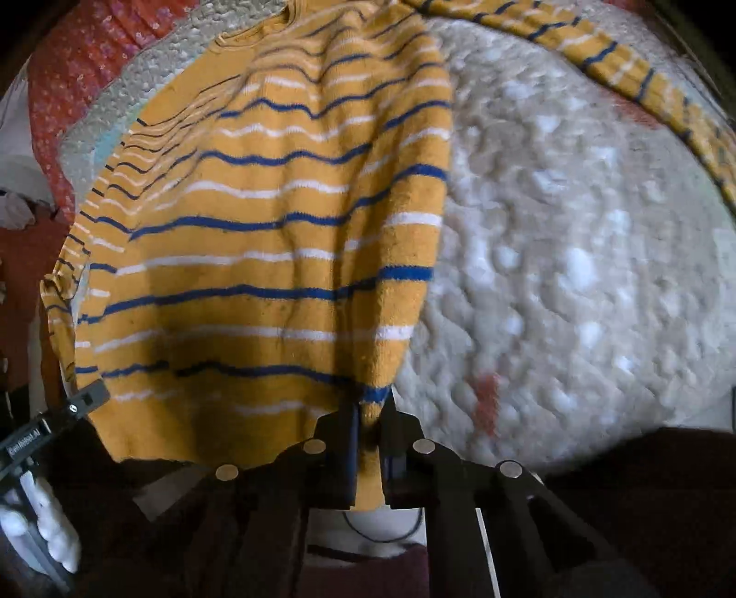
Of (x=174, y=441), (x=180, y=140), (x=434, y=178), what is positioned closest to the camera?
(x=434, y=178)

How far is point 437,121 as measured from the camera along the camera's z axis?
0.098 m

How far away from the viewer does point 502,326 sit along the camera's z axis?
114mm

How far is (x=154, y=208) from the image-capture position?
0.472 ft

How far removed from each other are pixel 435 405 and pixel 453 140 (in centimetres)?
13.9

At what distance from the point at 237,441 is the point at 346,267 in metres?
0.098

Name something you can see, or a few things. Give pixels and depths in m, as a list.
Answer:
- mat (574, 275): 0.094 m

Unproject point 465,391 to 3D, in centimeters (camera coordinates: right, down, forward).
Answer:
(4.8, 3.6, 12.5)

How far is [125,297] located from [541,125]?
25.0 cm

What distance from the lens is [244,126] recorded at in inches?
5.14

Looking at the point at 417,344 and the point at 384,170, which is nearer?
the point at 384,170

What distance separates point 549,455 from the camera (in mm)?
106

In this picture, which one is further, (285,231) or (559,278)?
(285,231)

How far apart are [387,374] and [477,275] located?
61 millimetres

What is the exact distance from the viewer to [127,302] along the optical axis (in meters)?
0.127

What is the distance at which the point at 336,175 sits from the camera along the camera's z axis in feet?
0.410

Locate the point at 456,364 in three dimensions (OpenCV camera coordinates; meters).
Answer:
(0.043, 0.023, 0.127)

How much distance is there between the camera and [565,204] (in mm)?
92
